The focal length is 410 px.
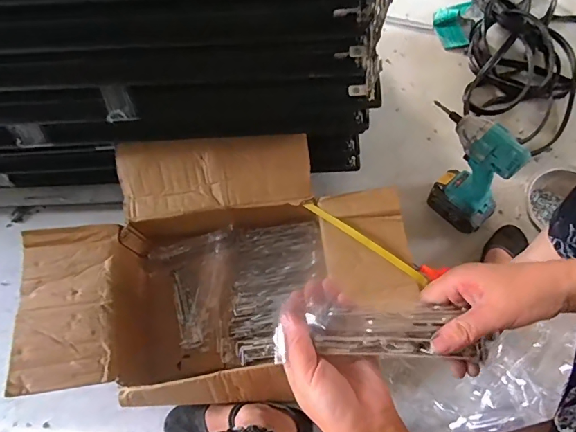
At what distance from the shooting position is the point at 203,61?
570mm

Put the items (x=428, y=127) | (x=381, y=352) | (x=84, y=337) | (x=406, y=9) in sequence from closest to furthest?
1. (x=381, y=352)
2. (x=84, y=337)
3. (x=428, y=127)
4. (x=406, y=9)

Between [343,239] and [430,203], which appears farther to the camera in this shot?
[430,203]

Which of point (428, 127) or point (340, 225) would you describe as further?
point (428, 127)

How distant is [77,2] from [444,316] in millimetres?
529

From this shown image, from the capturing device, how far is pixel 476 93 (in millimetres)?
1019

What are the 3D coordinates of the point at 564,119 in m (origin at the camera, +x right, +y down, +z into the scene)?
(0.673, -0.235, 0.963)

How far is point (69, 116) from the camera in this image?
0.655 m

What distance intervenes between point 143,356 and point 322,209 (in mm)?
429

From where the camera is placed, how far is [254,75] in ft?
1.932

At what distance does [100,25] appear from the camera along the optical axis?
0.525 metres

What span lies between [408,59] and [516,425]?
88.7 centimetres

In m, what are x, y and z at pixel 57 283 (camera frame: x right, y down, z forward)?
(-0.379, 0.111, 0.711)

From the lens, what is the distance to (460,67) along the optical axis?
1068 mm

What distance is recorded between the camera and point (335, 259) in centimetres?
69.9

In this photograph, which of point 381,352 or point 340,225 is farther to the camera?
point 340,225

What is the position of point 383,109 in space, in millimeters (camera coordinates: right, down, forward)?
(228, -254, 977)

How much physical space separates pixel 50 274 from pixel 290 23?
555 mm

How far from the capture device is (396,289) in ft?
2.194

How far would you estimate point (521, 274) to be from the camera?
32.6cm

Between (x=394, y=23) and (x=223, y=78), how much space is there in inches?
28.89

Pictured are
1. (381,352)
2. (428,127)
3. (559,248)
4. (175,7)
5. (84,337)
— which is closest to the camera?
(381,352)

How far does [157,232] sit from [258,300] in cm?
24.4
